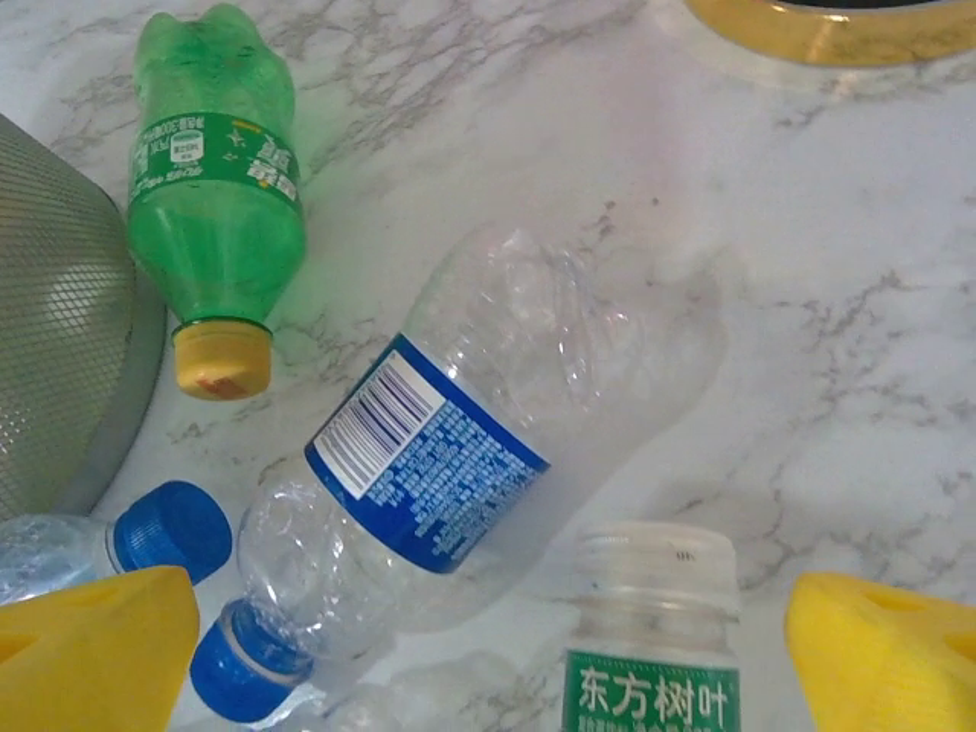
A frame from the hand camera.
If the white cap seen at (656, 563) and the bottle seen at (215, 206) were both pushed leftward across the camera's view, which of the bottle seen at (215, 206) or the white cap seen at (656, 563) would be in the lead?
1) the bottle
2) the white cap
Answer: 1) the bottle
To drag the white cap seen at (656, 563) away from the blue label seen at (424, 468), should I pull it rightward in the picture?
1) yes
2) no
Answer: 1) yes
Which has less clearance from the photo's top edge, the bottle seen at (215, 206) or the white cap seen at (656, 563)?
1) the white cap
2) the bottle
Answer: 2) the bottle
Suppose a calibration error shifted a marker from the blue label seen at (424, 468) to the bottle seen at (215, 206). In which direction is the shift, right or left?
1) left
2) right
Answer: 1) left
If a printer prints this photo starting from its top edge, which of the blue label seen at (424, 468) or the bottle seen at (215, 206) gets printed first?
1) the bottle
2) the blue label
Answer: 1) the bottle
